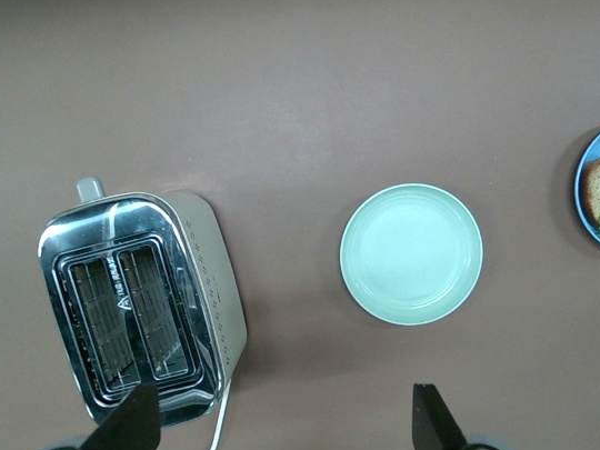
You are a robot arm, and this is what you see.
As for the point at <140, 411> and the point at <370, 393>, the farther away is the point at <370, 393>.
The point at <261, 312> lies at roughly 625 mm from the camera.
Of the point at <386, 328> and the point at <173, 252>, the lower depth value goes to the point at <173, 252>.
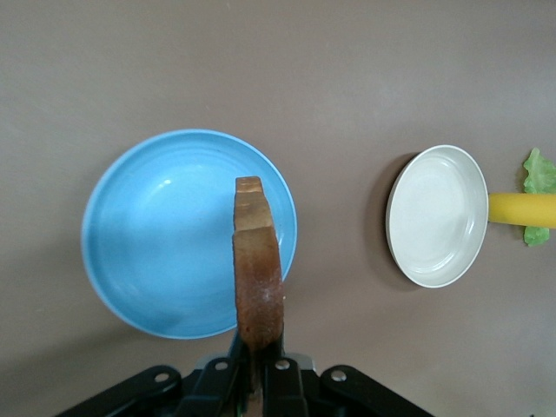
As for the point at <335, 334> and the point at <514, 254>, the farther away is the point at <514, 254>.
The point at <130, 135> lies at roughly 305 mm from the camera.
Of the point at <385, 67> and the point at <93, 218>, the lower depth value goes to the point at <93, 218>.
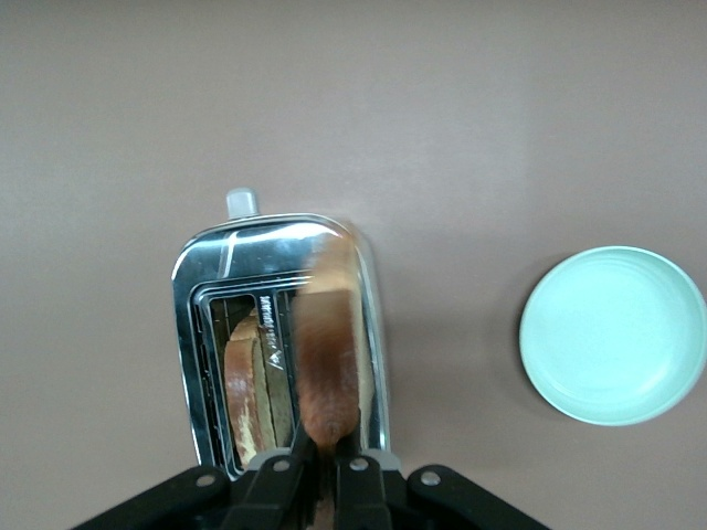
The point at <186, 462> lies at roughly 530 mm from the camera.
